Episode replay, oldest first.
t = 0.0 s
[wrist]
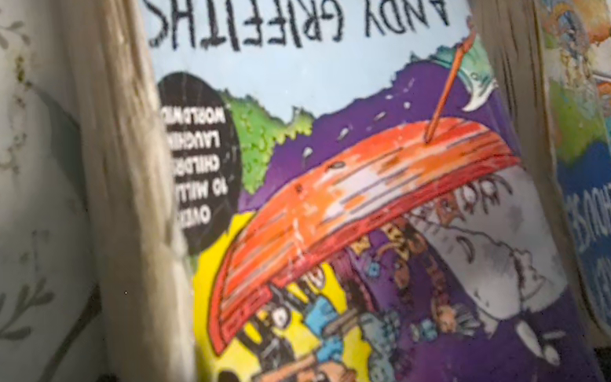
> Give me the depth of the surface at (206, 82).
about 101 millimeters
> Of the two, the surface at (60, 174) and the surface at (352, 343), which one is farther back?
the surface at (352, 343)
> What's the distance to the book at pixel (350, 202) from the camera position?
about 130 millimeters
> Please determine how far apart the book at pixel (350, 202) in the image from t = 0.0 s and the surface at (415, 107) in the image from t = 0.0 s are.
about 35 millimeters
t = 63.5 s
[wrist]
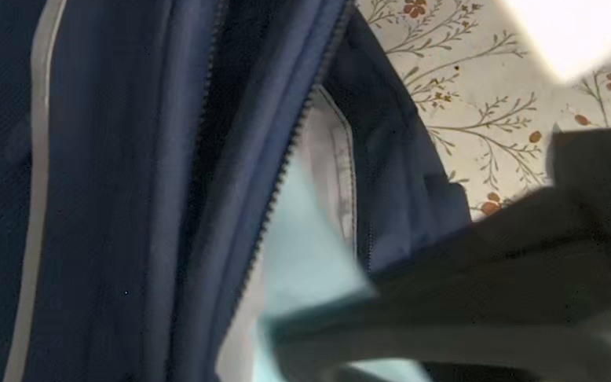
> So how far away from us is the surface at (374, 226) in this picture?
about 274 millimeters
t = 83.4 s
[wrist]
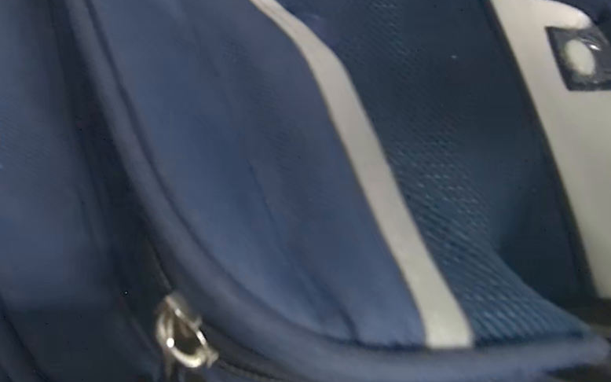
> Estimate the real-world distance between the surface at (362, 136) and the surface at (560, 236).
about 78 millimeters
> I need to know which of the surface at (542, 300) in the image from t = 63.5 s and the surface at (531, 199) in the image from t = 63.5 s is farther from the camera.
the surface at (531, 199) in the image from t = 63.5 s
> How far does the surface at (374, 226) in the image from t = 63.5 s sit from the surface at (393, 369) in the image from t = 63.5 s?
about 119 millimeters
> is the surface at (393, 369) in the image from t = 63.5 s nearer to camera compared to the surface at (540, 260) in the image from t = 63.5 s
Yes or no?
no
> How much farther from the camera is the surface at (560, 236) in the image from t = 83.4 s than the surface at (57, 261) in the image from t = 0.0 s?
73 millimeters
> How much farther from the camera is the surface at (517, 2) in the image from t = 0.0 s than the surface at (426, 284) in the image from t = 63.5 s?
54 millimeters
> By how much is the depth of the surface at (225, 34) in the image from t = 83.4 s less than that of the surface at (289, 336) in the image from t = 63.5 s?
27 millimeters
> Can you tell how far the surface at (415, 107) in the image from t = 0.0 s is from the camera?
about 149 millimeters
